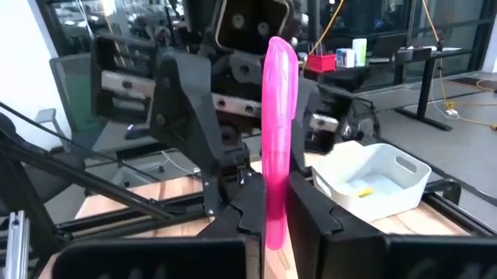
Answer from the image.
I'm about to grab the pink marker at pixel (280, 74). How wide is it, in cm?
Maybe 1.1 centimeters.

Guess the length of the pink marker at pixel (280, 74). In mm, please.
About 79 millimeters, I think.

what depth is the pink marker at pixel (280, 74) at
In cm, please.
8.6 centimeters.

